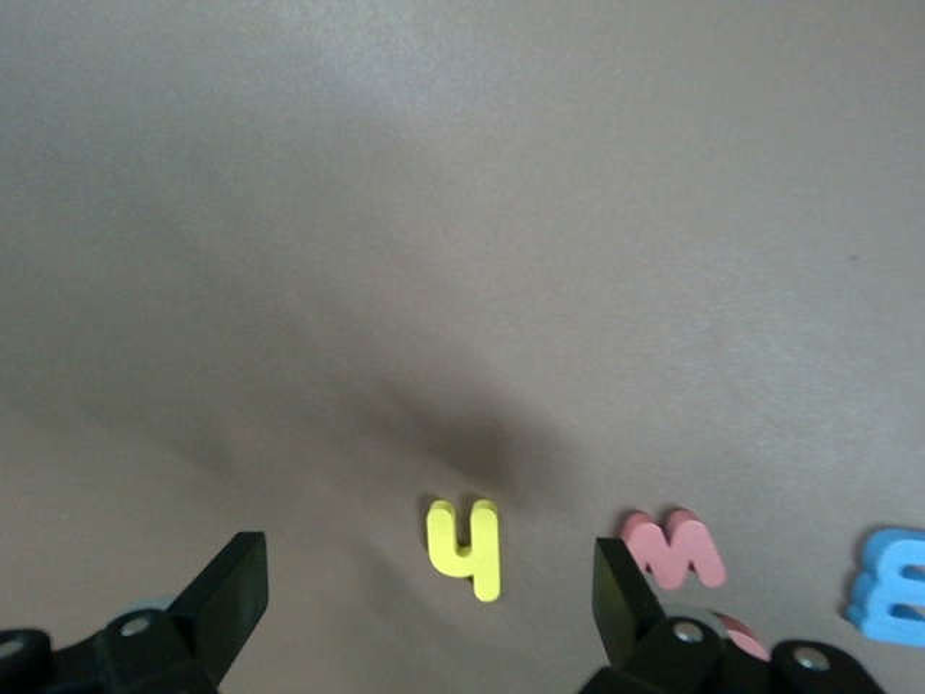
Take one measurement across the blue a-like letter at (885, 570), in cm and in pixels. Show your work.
True size: about 3.6 cm
Edge pixels: (885, 529), (885, 641)
Size in pixels = 641 - 529 = 112 px
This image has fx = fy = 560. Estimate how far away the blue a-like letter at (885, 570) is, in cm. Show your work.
Depth = focal length * true size / size in pixels = 560 * 3.6 / 112 = 18.0 cm
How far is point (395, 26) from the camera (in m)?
0.167
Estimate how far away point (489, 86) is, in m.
0.168
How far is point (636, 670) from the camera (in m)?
0.089
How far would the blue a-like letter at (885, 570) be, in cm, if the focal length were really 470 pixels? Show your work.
Depth = focal length * true size / size in pixels = 470 * 3.6 / 112 = 15.1 cm
